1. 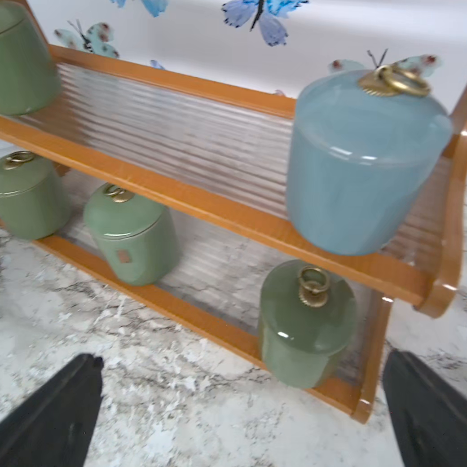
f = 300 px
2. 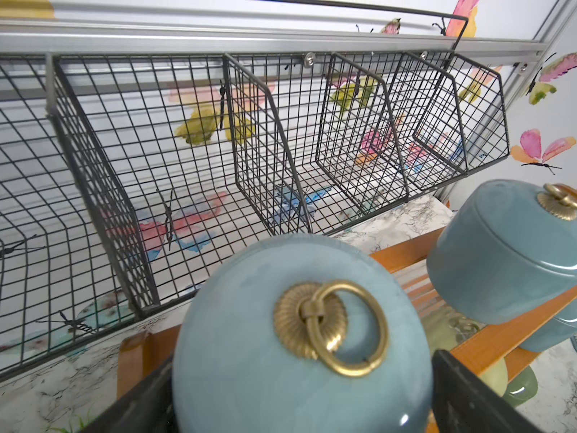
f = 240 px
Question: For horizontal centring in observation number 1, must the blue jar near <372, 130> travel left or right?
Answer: Left.

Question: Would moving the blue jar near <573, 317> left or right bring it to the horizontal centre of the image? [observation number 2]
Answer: Left.

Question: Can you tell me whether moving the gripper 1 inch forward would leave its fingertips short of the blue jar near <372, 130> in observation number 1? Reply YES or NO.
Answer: YES.

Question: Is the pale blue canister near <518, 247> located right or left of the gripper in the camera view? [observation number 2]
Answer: Right.

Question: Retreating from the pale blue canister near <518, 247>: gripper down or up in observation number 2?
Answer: Down.

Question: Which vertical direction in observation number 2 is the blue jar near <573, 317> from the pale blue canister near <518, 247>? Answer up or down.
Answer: Down.

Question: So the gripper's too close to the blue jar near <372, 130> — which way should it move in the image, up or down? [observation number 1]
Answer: Down.

